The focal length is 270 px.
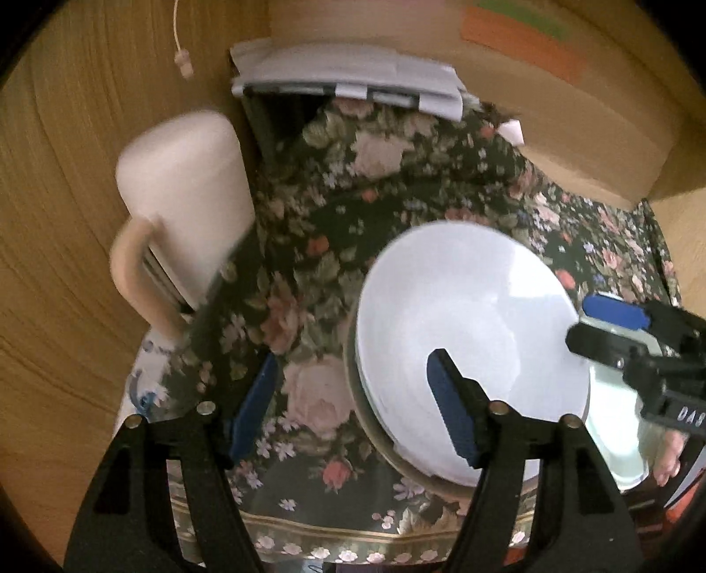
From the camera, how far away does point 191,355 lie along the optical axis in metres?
0.13

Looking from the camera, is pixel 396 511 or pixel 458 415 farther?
pixel 396 511

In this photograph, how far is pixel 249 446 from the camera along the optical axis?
7.0 cm

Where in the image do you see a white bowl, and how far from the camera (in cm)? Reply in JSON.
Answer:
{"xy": [468, 335], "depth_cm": 15.5}

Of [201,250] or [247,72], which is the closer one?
[201,250]

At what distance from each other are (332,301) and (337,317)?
15 millimetres

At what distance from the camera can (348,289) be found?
0.21 metres

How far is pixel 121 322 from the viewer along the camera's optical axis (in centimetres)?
14.0

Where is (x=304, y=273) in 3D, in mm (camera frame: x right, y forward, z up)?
(-42, 232, 10)

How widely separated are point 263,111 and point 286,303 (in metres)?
0.23

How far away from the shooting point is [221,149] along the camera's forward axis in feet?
0.39

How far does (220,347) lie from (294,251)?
11.8 cm

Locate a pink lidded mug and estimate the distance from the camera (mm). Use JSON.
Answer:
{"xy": [185, 199], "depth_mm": 116}

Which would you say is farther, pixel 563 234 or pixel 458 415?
pixel 563 234

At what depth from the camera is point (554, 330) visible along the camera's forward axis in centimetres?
13.4

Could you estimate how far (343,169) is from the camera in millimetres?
256

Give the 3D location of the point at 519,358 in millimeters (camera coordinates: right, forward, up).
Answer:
(108, 147, -48)

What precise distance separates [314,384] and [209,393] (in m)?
0.07

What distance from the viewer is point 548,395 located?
11.7 centimetres
